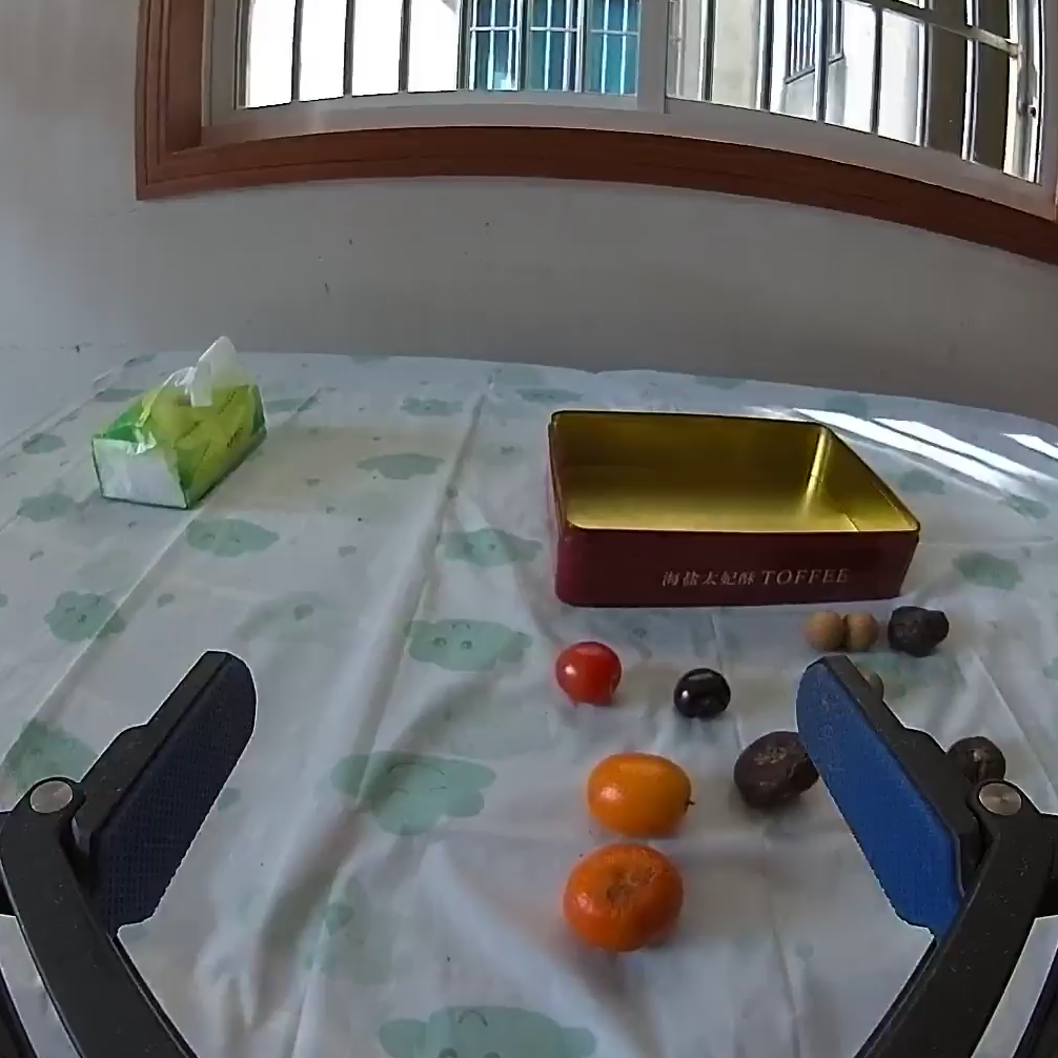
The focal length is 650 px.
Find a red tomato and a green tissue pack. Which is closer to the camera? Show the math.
Red tomato: pixel (587, 669), depth ≈ 29.1 cm
Green tissue pack: pixel (190, 427), depth ≈ 44.9 cm
Compare the depths: 29.1 < 44.9
Closer to the camera: red tomato
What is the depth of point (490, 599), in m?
0.37
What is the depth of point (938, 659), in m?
0.32
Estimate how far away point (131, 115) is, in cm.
76.5
